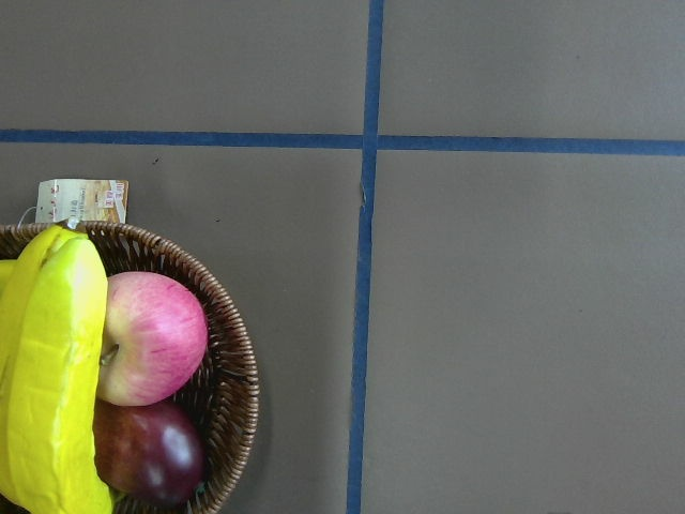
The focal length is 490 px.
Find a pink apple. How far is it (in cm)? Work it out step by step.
Pixel: (155, 321)
Endpoints: (148, 404), (162, 276)
Apparent size = √((162 − 148)² + (404 − 276)²) = 129 px
Actual size ≈ 7.7 cm
Depth = focal length × actual size / apparent size = 490 × 7.7 / 129 = 29.2 cm
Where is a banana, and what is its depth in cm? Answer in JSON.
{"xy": [54, 302], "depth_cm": 25.8}
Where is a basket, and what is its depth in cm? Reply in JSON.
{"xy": [219, 398], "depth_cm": 35.4}
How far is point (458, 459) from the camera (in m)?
0.35
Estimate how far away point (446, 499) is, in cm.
35.2
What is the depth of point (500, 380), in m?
0.35
